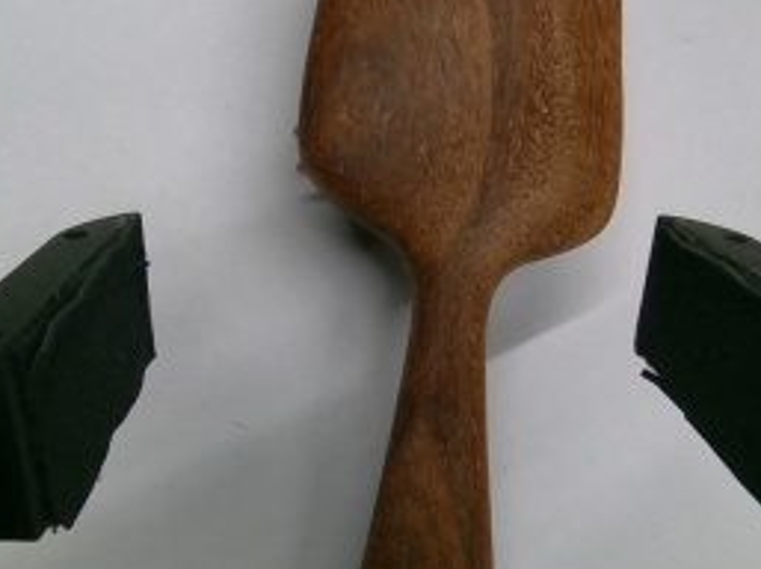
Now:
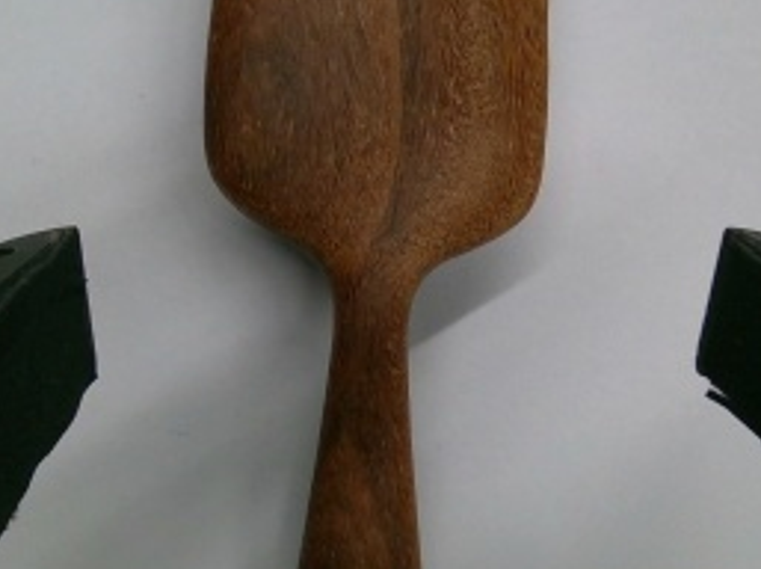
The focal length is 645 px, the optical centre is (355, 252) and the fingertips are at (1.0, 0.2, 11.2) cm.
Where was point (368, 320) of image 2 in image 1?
[450, 307]
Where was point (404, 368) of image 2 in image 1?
[483, 362]
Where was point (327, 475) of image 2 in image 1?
[400, 465]
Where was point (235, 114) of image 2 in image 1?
[332, 103]
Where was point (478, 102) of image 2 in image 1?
[562, 114]
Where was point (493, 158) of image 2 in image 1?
[575, 166]
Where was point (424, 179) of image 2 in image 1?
[511, 177]
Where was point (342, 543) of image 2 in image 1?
[414, 538]
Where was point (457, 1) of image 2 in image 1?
[543, 25]
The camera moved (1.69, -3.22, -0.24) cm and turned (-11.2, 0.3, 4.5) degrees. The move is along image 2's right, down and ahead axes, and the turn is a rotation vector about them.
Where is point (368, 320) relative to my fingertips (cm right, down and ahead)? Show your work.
Match in image 1: (450, 307)
Lens distortion: small
Corrected for the turn = (450, 307) rotated by (11.2, -0.3, -4.5) degrees = (446, 173)
Shift in y = 173 − 320 = -147 px
Pixels from centre = 173 − 252 = -79 px
Depth = (focal length × move down − pixels from centre × move ahead) ÷ shift = (645 × (-3.22) − (-79) × (-0.24)) ÷ (-147) = (-2076.9 − 18.96) ÷ (-147) = -2095.86 ÷ (-147) = 14.3 cm
Right of the camera = (x − centre x) × depth ÷ focal length = (368 − 355) × 14.3 ÷ 645 = 0.3 cm
Down from the camera = (y − centre y) × depth ÷ focal length = (320 − 252) × 14.3 ÷ 645 = 1.5 cm
From the fingertips = (right, down, depth) − fingertips = (0.3, 1.5, 14.3) − (1.0, 0.2, 11.2) = (-0.7, 1.3, 3.1) cm
Between the fingers? no
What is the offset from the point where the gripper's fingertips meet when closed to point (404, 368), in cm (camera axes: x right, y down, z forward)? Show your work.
Match in image 1: (483, 362)
Lens distortion: small
Corrected for the turn = (483, 362) rotated by (11.2, -0.3, -4.5) degrees = (481, 225)
Shift in y = 225 − 368 = -143 px
Pixels from centre = 225 − 252 = -27 px
Depth = (focal length × move down − pixels from centre × move ahead) ÷ shift = (645 × (-3.22) − (-27) × (-0.24)) ÷ (-143) = (-2076.9 − 6.48) ÷ (-143) = -2083.38 ÷ (-143) = 14.6 cm
Right of the camera = (x − centre x) × depth ÷ focal length = (404 − 355) × 14.6 ÷ 645 = 1.1 cm
Down from the camera = (y − centre y) × depth ÷ focal length = (368 − 252) × 14.6 ÷ 645 = 2.6 cm
From the fingertips = (right, down, depth) − fingertips = (1.1, 2.6, 14.6) − (1.0, 0.2, 11.2) = (0.1, 2.4, 3.4) cm
Between the fingers? no
